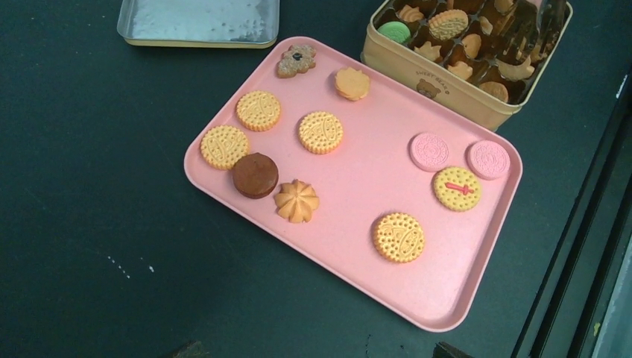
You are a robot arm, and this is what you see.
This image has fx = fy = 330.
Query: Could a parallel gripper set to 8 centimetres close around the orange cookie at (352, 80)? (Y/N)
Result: Y
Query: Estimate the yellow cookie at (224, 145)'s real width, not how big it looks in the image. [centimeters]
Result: 4.6 centimetres
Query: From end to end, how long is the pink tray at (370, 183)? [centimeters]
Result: 30.7 centimetres
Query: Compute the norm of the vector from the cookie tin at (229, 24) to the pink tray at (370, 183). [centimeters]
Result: 26.1 centimetres
